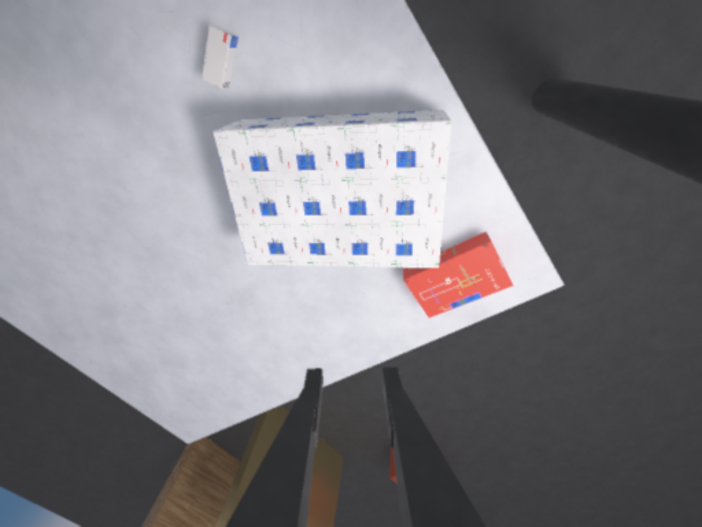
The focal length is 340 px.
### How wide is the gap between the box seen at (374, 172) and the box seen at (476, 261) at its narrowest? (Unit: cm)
2

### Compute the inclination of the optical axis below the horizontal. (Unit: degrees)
57

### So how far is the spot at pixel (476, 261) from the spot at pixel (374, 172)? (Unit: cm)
19

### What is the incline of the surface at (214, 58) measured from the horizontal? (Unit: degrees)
0

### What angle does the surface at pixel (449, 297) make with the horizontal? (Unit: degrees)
0

